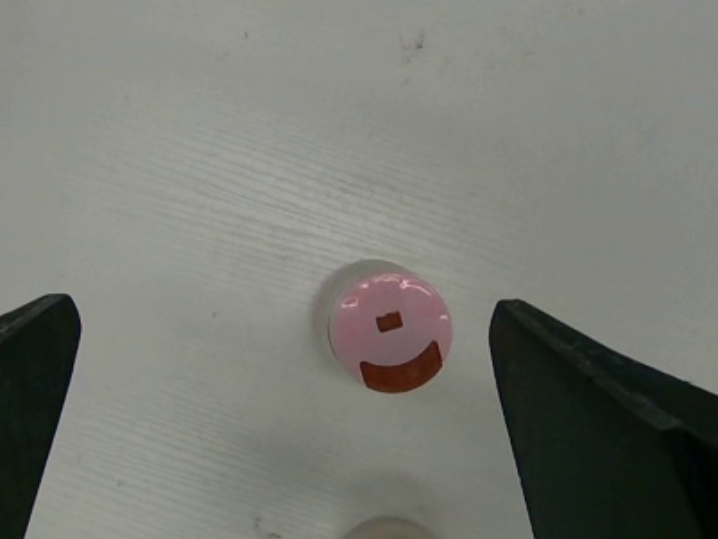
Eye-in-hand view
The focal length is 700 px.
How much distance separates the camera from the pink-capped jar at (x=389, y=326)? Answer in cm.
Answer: Approx. 26.9 centimeters
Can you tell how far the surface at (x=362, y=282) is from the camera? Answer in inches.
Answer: Approx. 10.6 inches
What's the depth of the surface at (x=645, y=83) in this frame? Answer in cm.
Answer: Approx. 38.8 centimeters
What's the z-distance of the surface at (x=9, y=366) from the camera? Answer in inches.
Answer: Approx. 4.5 inches
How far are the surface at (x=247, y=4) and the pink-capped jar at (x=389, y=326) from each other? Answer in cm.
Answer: Approx. 21.1 centimeters
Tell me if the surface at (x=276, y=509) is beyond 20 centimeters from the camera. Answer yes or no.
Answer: Yes
